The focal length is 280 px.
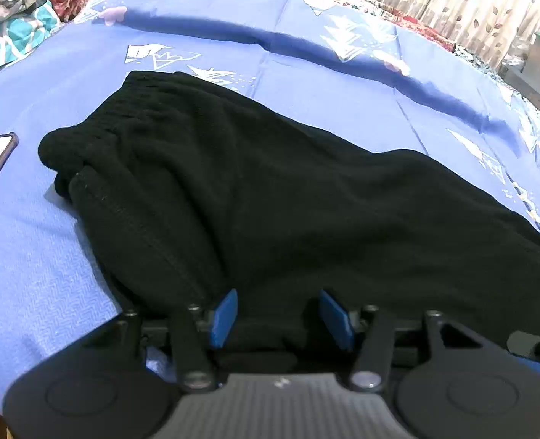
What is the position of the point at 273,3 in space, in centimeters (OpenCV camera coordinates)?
(0.2, -44.3, 45.9)

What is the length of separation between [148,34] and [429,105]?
0.578 m

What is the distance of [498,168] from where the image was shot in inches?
16.43

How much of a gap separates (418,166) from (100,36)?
1.892 feet

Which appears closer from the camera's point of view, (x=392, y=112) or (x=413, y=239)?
(x=413, y=239)

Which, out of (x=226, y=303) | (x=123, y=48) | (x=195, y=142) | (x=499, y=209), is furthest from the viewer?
(x=123, y=48)

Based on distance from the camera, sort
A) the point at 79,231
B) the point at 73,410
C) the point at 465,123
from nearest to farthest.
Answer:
the point at 73,410
the point at 79,231
the point at 465,123

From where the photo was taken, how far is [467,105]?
1.569 feet

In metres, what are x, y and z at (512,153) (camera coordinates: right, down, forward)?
(0.600, -0.171, 0.501)

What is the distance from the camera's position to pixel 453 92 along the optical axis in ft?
1.558

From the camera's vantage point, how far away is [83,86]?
0.863 ft

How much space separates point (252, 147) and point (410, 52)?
50.0cm

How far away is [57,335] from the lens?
0.109 metres

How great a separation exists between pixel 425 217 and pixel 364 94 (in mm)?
293

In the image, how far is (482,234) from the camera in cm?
23.3

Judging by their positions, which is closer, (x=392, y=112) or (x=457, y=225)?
(x=457, y=225)

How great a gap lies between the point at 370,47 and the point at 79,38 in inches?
22.48

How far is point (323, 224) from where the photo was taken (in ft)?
0.618

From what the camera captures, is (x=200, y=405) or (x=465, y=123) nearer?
(x=200, y=405)

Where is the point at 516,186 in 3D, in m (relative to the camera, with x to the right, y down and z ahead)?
(0.475, -0.069, 0.394)

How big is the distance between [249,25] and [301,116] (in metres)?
0.279

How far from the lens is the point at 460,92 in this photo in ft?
1.580

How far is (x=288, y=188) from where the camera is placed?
8.07 inches
